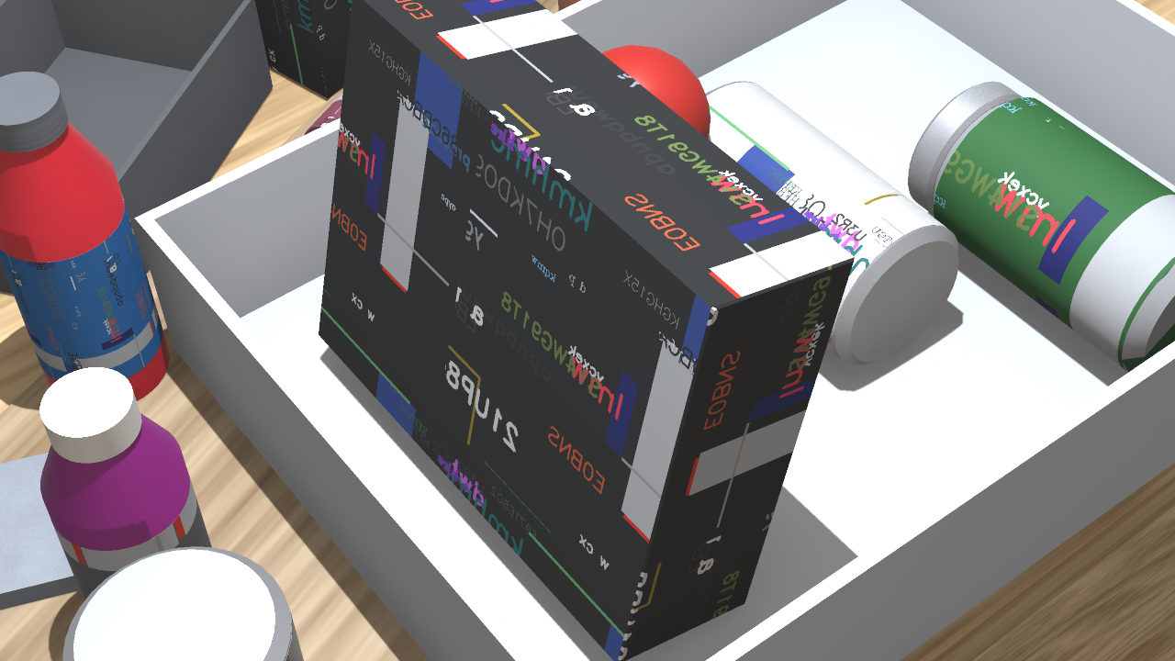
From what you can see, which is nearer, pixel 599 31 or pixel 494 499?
pixel 494 499

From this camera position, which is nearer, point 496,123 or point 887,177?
point 496,123

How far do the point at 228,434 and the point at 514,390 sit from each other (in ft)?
0.510

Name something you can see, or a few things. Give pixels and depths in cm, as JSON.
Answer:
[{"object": "jar", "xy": [1054, 217], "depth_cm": 72.5}]

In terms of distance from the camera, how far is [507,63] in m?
0.637

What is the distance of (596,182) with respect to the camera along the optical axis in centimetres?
58.8

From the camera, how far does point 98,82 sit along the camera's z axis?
35.26 inches

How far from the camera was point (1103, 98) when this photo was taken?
828 millimetres

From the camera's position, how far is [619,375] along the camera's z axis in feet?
1.946

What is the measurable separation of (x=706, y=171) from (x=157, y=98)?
1.237 feet

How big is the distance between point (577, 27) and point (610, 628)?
290 mm

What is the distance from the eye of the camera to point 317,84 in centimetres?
88.3

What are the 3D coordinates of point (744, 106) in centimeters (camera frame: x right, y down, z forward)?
(6.5, -9.3, 76.4)

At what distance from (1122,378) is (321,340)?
1.062ft

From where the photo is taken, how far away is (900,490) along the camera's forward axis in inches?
27.88

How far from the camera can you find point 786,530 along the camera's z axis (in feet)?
2.288

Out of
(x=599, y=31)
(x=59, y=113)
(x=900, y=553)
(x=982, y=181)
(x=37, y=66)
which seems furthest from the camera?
(x=37, y=66)

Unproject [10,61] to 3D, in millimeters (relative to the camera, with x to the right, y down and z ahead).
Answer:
(-272, -127, 872)
